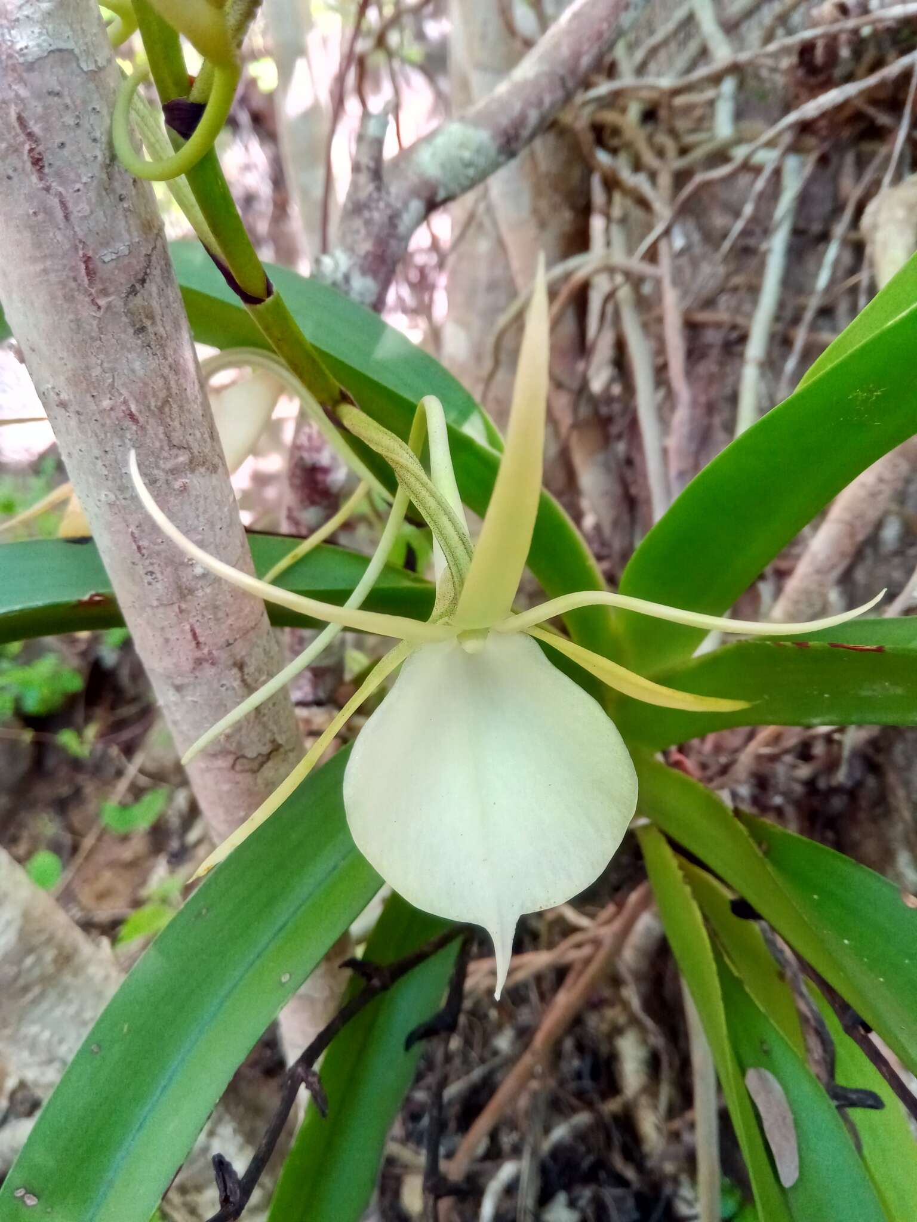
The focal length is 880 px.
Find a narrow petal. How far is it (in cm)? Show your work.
Location: (674, 616)
Endpoints: (494, 627), (868, 608)
Span in the image = sqrt((868 - 494)**2 + (627 - 608)**2) = 374 px
Actual span ~ 5.8 cm
Distance = focal length * actual span / span in the image = 880 * 5.8 / 374 = 13.6 cm
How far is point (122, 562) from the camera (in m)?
0.19
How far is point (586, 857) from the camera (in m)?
0.15
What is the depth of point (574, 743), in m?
0.15
